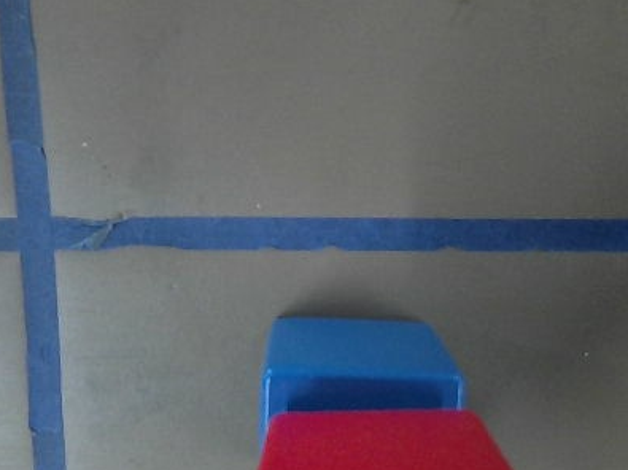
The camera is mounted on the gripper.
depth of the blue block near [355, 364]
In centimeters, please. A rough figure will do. 18 centimeters
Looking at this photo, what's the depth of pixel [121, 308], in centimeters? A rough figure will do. 22 centimeters
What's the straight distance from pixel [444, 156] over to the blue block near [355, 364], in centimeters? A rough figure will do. 7 centimeters
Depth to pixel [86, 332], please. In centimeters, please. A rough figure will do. 22 centimeters
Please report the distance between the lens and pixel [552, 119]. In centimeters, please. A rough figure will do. 21 centimeters
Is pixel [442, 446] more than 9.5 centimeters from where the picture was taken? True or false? true
